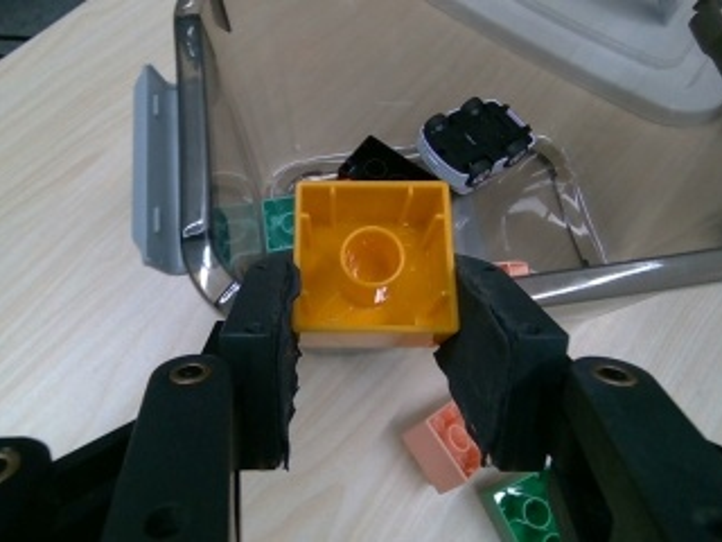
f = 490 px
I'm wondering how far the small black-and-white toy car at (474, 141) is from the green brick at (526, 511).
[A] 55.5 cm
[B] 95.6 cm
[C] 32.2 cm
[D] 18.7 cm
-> [D]
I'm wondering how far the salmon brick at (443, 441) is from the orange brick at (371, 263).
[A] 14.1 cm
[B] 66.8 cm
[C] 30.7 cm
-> [A]
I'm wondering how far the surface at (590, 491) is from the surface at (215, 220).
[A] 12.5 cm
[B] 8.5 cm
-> [A]
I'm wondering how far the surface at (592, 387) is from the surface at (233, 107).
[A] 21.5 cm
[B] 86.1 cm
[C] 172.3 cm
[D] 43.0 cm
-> [A]
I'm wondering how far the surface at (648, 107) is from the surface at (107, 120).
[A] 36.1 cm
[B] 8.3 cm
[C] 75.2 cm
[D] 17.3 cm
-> [A]
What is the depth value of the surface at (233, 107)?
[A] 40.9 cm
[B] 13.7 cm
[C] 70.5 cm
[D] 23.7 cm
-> [D]
